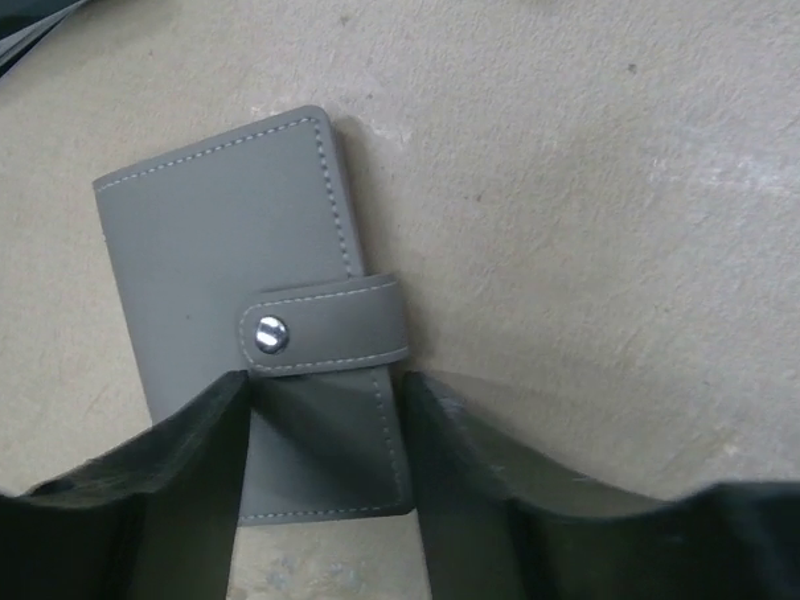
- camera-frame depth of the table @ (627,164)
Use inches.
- 4.9 in
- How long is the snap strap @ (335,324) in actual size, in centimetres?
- 4.3 cm
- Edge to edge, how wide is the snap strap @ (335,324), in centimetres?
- 2.1 cm
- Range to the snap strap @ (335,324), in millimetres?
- 139 mm
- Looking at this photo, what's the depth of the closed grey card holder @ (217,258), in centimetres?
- 15.1 cm
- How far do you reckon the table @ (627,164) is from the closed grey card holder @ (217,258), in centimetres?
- 10.1 cm
